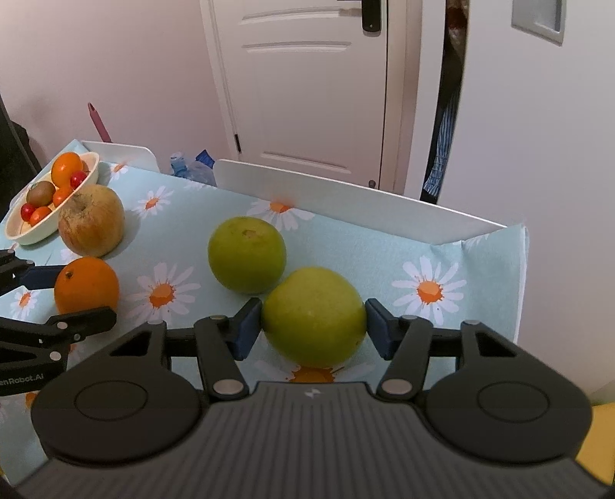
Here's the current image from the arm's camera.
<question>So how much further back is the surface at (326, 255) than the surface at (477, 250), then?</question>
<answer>42 mm.</answer>
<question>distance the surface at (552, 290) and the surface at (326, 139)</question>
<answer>1087 mm.</answer>
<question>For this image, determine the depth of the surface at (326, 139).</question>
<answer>1203 mm.</answer>
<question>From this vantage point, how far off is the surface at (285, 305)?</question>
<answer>121 mm.</answer>
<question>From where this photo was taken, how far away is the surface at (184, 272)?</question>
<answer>214 mm.</answer>
